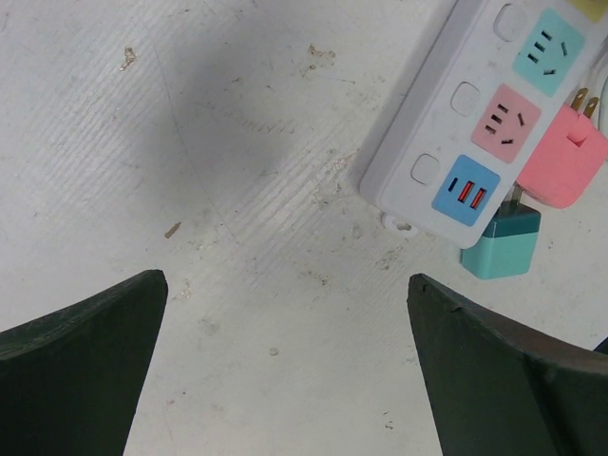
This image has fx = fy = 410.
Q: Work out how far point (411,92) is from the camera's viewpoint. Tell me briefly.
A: 0.234 meters, roughly.
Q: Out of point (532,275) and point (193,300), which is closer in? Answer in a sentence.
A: Point (193,300) is in front.
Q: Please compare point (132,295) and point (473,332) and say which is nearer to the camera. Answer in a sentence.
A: Pretty sure it's point (473,332).
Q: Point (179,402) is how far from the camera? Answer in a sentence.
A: I'd say 0.278 meters.
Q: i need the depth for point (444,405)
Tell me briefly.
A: Depth: 0.110 meters.
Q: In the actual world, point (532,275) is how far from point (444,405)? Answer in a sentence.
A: It comes to 0.247 meters.
